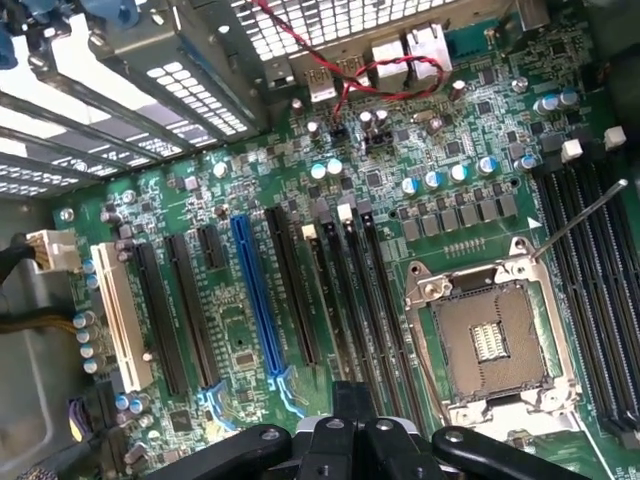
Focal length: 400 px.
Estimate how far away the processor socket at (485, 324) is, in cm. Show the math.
Real span ≈ 8.9 cm
Edge pixels: (470, 266), (513, 431)
Span in pixels = √((513 − 470)² + (431 − 266)²) = 171 px
Depth = focal length × real span ÷ span in pixels = 400 × 8.9 ÷ 171 = 20.8 cm
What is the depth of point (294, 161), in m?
0.23
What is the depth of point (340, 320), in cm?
22.0
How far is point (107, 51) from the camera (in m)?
0.12
